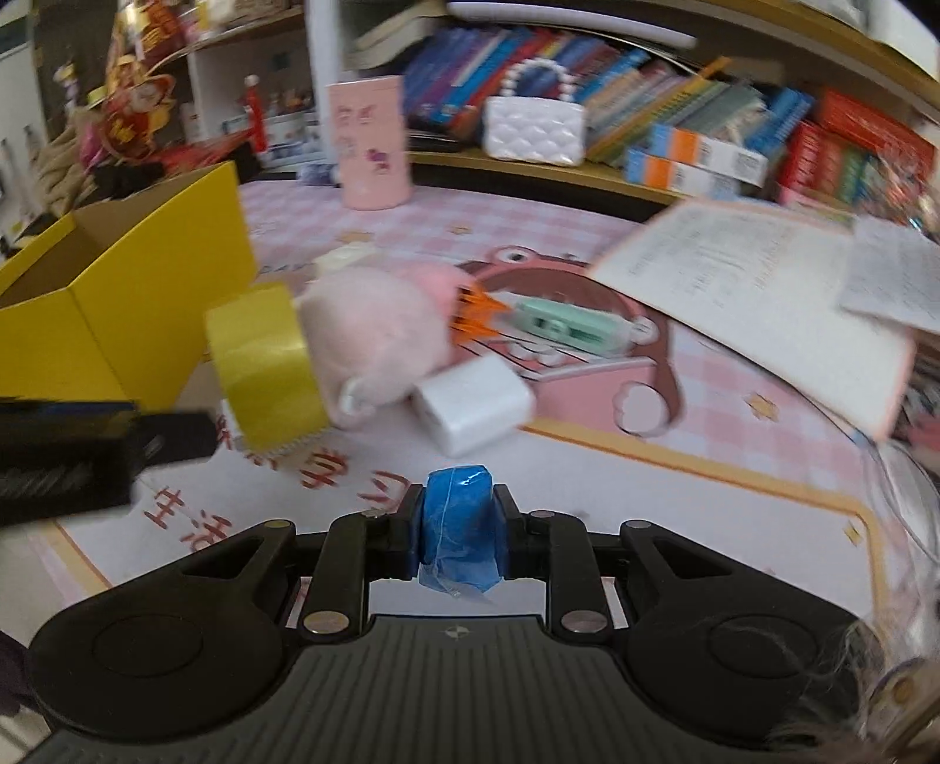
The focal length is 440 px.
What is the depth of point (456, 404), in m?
0.225
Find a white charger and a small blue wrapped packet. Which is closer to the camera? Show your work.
White charger: at (476, 405), depth: about 22.5 cm
Small blue wrapped packet: at (459, 529), depth: about 11.7 cm
Compare the depths: 11.7 < 22.5
Closer to the camera: small blue wrapped packet
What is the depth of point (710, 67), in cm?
36.7
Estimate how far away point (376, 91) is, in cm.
39.9
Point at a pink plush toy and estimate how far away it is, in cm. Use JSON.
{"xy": [376, 335], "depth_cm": 21.1}
